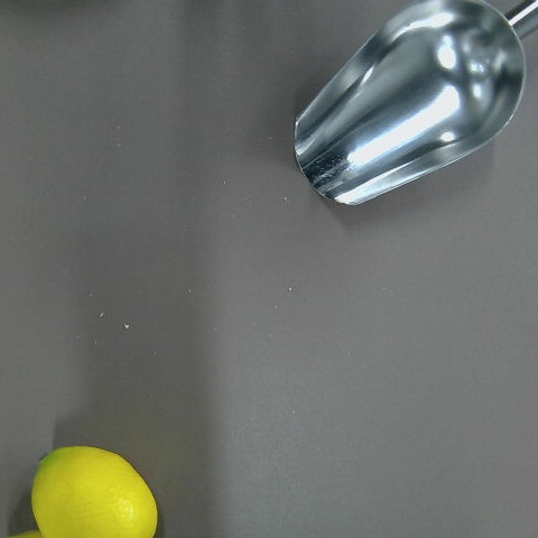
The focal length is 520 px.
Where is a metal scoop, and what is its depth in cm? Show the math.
Position in the image: (409, 101)
Opposite edges: (381, 28), (488, 140)
Size in the image = √((488 − 381)² + (140 − 28)²) = 155 px
Real size ≈ 9.5 cm
Depth = focal length × real size / size in the image = 520 × 9.5 / 155 = 31.9 cm
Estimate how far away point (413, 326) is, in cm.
35.9
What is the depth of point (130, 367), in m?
0.367
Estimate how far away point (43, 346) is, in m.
0.368
